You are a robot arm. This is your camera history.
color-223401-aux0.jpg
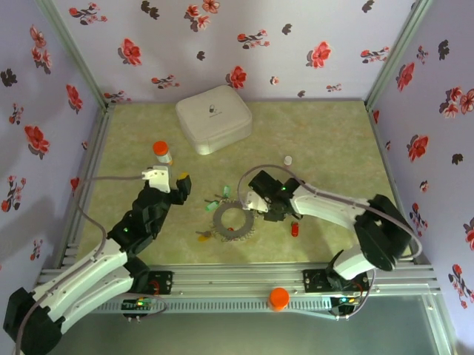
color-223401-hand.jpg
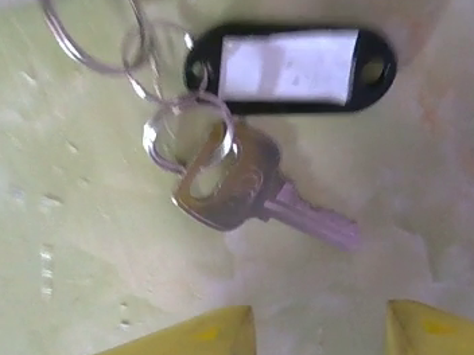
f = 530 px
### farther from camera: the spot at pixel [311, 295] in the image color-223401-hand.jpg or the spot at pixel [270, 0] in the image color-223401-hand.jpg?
spot at pixel [311, 295] in the image color-223401-hand.jpg

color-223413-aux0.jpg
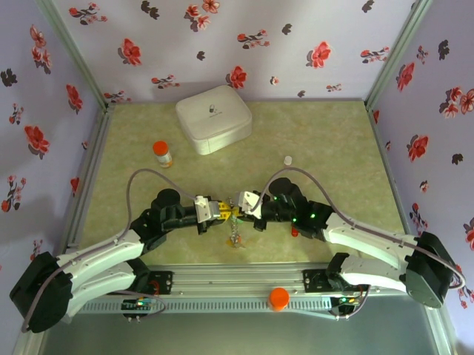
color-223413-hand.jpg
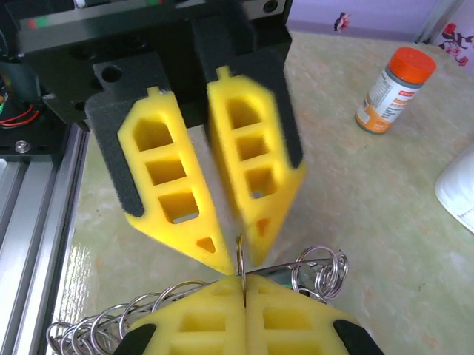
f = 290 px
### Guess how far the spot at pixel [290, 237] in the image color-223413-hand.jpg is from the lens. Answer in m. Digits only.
0.297

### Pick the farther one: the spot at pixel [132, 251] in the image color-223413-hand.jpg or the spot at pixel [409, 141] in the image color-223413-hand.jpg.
spot at pixel [409, 141] in the image color-223413-hand.jpg

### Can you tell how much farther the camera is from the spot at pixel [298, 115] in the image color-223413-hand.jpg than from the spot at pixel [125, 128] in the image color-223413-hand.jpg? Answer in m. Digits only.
0.333

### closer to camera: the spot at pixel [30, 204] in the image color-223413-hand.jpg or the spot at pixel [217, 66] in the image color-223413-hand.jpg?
spot at pixel [217, 66] in the image color-223413-hand.jpg

